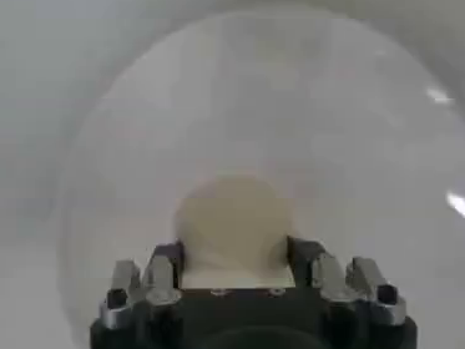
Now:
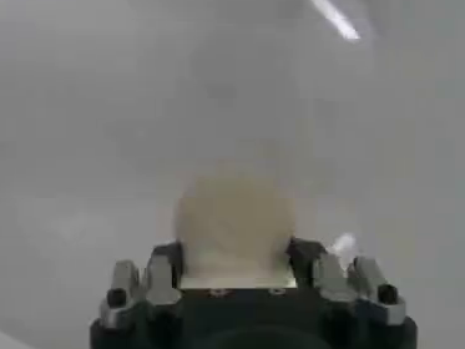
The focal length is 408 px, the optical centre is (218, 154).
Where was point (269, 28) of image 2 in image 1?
[394, 156]
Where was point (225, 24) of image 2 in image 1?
[353, 152]
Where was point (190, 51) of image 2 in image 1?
[320, 176]
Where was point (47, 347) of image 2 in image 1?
out of view
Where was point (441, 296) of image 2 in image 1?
out of view
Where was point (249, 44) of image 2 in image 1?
[374, 171]
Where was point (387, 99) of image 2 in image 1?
out of view
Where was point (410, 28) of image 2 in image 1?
out of view
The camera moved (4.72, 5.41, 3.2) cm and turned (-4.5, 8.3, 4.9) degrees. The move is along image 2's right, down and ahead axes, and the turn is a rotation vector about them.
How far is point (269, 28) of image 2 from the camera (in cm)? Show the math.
Match in image 1: (394, 156)
Lens distortion: small
Corrected for the turn = (394, 156) rotated by (4.5, -8.3, -4.9) degrees = (326, 113)
Parallax in y = 113 - 28 = 85 px
Pixels from centre = 113 - 154 = -41 px
Depth = (focal length * move down - pixels from centre * move ahead) / parallax = (408 * 5.41 - (-41) * 3.2) / 85 = (2207.28 - (-131.2)) / 85 = 2338.48 / 85 = 27.5 cm
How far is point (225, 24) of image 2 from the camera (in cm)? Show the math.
Match in image 1: (353, 152)
Lens distortion: small
Corrected for the turn = (353, 152) rotated by (4.5, -8.3, -4.9) degrees = (289, 112)
Parallax in y = 112 - 24 = 88 px
Pixels from centre = 112 - 154 = -42 px
Depth = (focal length * move down - pixels from centre * move ahead) / parallax = (408 * 5.41 - (-42) * 3.2) / 88 = (2207.28 - (-134.4)) / 88 = 2341.68 / 88 = 26.6 cm
